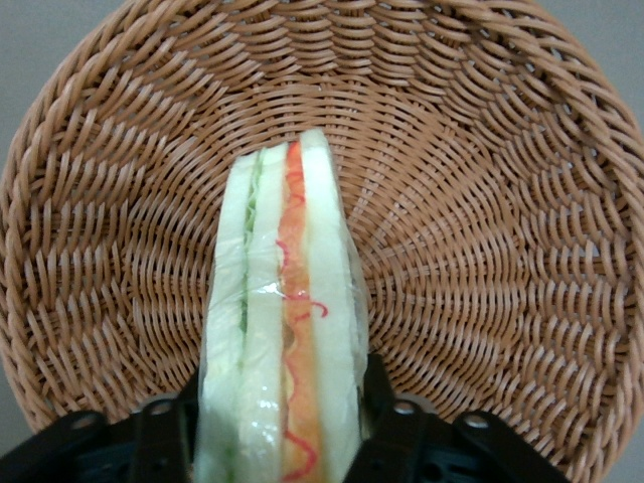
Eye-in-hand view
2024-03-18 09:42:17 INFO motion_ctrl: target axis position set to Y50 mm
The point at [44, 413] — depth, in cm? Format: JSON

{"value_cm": 18.1}

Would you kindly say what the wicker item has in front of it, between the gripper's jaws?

A wrapped sandwich is between the gripper's jaws, in front of the wicker basket.

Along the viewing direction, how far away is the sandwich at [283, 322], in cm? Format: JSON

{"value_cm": 12.9}

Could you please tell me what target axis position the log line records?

The log line records a target axis position of Y50 mm.

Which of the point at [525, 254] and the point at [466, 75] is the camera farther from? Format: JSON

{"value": "point at [525, 254]"}

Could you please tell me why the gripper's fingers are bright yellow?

The gripper's fingers are actually black, not bright yellow.

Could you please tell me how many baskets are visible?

There is one basket visible.

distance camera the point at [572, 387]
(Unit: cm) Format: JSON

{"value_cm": 18.2}

